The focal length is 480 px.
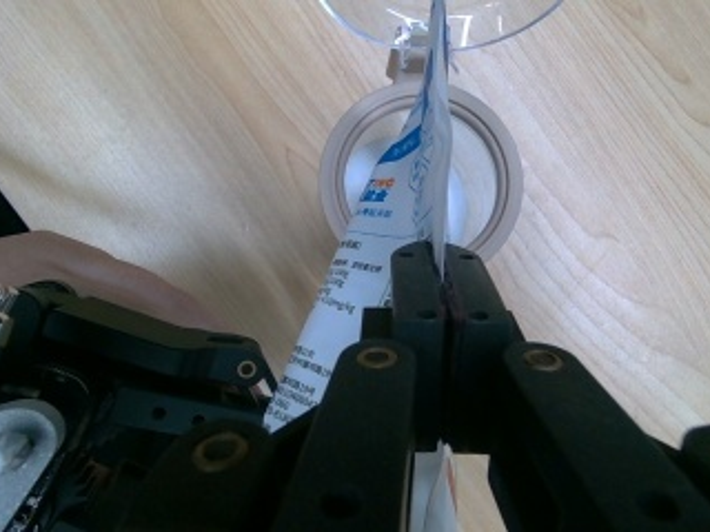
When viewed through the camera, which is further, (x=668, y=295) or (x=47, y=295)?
(x=668, y=295)

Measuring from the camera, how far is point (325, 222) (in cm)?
27.4

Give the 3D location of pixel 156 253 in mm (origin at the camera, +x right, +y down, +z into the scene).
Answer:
(-109, -7, 274)

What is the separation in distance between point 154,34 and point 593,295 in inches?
11.48

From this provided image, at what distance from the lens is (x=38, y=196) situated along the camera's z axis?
0.899ft

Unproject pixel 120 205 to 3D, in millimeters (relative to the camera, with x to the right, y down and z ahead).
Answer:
(-128, -33, 274)

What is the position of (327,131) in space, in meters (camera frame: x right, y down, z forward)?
(-0.015, -0.076, 0.275)

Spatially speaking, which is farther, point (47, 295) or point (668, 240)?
point (668, 240)

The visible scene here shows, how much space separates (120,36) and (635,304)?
0.332m

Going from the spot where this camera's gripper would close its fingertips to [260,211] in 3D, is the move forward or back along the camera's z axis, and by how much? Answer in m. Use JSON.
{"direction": "forward", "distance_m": 0.163}

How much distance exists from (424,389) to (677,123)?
11.30 inches

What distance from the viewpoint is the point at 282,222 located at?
0.900 feet

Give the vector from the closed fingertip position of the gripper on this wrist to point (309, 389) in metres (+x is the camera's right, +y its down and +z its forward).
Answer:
(-0.029, 0.024, 0.018)

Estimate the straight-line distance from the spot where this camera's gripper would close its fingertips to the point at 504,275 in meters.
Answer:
0.178

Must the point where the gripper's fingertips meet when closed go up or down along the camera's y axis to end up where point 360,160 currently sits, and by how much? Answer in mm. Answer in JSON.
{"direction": "up", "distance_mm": 49}

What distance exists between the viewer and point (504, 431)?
7.4 cm

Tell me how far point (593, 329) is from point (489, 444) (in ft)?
0.742

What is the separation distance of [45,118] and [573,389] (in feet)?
0.998

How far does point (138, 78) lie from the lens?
27.4cm

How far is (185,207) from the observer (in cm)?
27.4

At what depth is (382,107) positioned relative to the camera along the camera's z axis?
183 millimetres

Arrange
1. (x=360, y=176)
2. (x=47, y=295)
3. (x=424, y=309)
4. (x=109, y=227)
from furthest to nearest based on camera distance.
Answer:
(x=109, y=227) → (x=360, y=176) → (x=47, y=295) → (x=424, y=309)

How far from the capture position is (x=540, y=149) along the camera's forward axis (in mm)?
275

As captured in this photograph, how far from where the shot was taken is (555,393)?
0.065 meters

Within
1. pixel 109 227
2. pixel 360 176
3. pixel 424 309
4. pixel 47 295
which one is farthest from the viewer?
pixel 109 227
